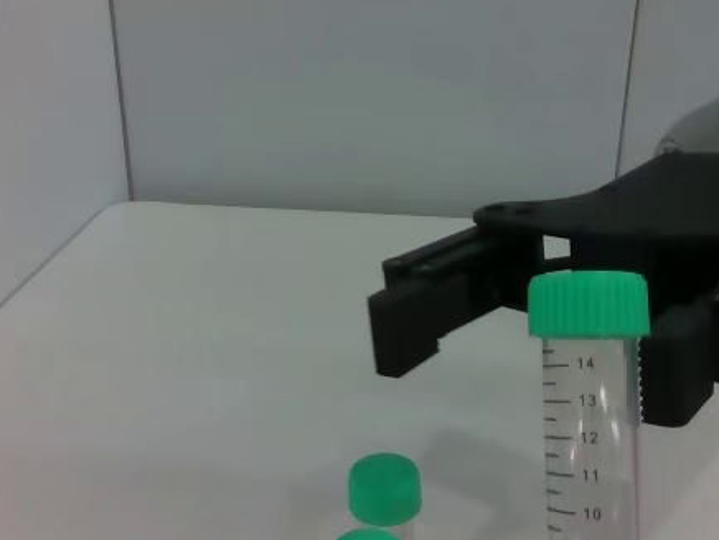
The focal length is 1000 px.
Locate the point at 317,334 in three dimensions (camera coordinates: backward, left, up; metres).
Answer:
(-0.601, 0.025, -0.039)

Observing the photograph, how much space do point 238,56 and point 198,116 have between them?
0.058 metres

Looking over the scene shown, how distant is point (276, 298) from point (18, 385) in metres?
0.170

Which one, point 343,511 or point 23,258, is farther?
point 23,258

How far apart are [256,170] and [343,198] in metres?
0.072

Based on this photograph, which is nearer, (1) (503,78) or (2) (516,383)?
(2) (516,383)

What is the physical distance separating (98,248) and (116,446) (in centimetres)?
24.6

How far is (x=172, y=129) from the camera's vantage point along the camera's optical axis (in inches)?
30.72

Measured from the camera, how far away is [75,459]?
0.485 metres

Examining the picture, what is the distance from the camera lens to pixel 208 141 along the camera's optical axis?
2.560ft

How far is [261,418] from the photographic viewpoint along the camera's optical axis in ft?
1.704

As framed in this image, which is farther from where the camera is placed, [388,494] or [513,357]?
[513,357]

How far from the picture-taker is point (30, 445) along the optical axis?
0.495 metres

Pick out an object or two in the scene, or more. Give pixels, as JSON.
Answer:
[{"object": "test tube", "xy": [589, 476]}]

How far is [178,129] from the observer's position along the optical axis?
2.557 feet

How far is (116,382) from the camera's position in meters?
0.549

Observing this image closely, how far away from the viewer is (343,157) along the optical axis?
2.533 feet

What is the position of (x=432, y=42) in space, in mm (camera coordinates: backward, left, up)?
(-726, -53, 164)
